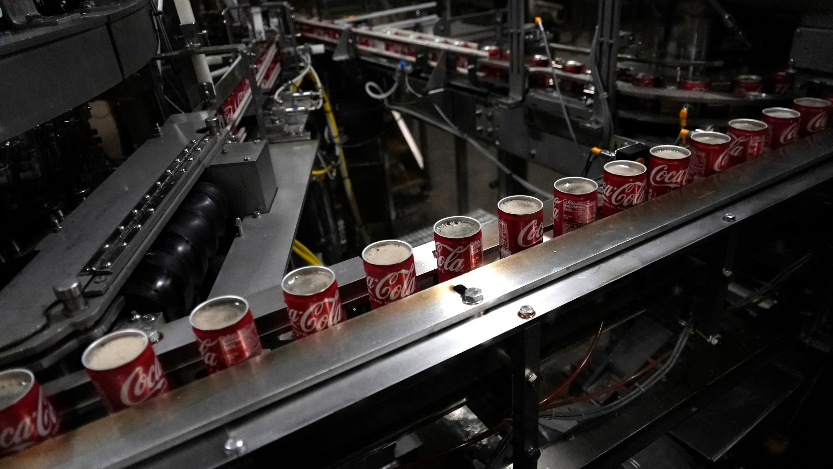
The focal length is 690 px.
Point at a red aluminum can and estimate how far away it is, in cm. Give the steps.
Location: (124, 369)
Endpoints: (97, 340), (151, 397)
Size in the image = sqrt((151 - 97)^2 + (397 - 340)^2) = 79 px
Real size: about 6.8 cm
Depth = focal length * real size / size in the image = 690 * 6.8 / 79 = 59.4 cm
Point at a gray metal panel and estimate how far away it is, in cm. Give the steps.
Location: (269, 230)
Endpoints: (189, 330), (306, 142)
Size in the image = sqrt((306 - 189)^2 + (330 - 142)^2) = 221 px
Real size: about 32.0 cm
Depth = focal length * real size / size in the image = 690 * 32.0 / 221 = 99.9 cm
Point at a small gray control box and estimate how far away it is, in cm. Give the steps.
Location: (244, 177)
Endpoints: (230, 143), (262, 213)
Size in the image = sqrt((262 - 230)^2 + (213 - 143)^2) = 77 px
Real size: about 11.6 cm
Depth = focal length * real size / size in the image = 690 * 11.6 / 77 = 103.9 cm
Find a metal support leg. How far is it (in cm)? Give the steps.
Location: (711, 305)
Endpoints: (695, 385), (731, 228)
Size in the image = sqrt((731 - 695)^2 + (385 - 228)^2) = 161 px
Real size: about 20.6 cm
Depth = focal length * real size / size in the image = 690 * 20.6 / 161 = 88.3 cm
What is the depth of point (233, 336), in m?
0.628
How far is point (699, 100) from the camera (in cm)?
116.8
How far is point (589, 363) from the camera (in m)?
1.111
